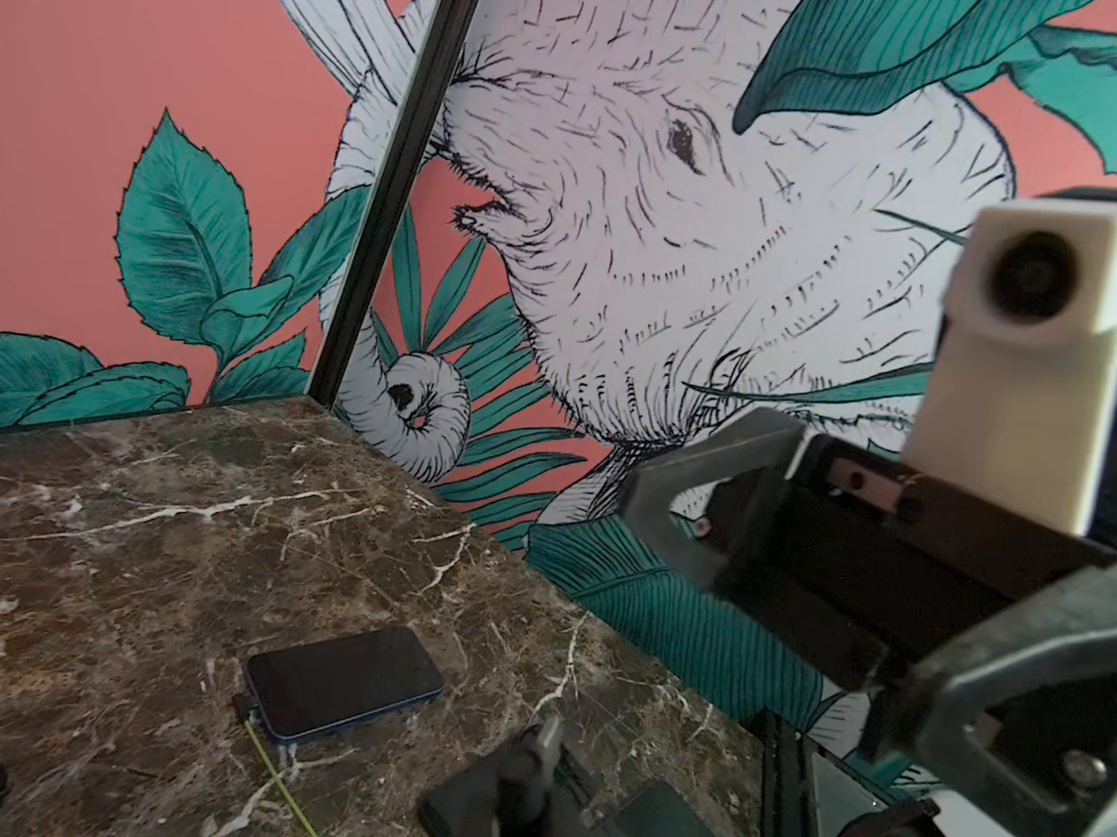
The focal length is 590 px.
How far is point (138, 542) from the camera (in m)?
0.47
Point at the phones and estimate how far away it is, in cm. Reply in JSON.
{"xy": [344, 680], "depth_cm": 44.9}
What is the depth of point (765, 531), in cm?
21.3
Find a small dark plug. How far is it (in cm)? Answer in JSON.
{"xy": [524, 791], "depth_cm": 8.4}
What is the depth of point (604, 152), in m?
0.69
